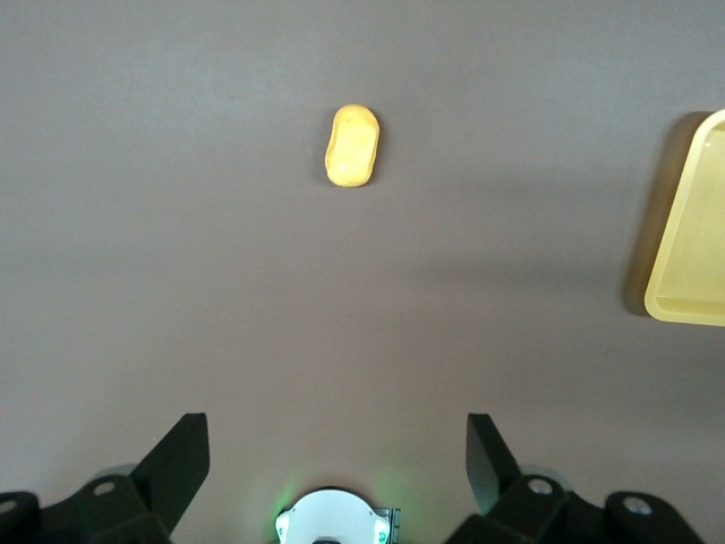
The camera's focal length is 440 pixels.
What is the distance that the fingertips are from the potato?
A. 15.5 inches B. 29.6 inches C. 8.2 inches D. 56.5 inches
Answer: A. 15.5 inches
